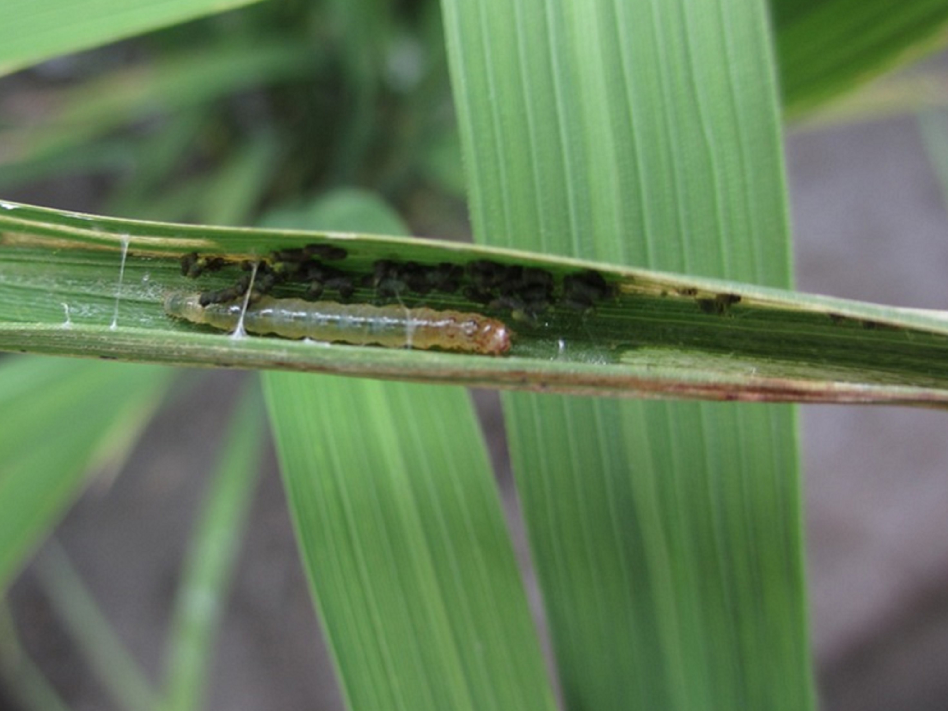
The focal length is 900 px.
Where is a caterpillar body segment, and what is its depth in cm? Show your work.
Location: (349, 324)
Edges: (166, 308), (510, 338)
Apparent size = sqrt((510 - 166)**2 + (338 - 308)**2) = 345 px
True size ~ 1.9 cm
Distance from the camera = focal length * true size / apparent size = 900 * 1.9 / 345 = 5.0 cm
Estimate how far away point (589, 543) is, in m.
0.052
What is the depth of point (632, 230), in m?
0.051
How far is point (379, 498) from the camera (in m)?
0.054
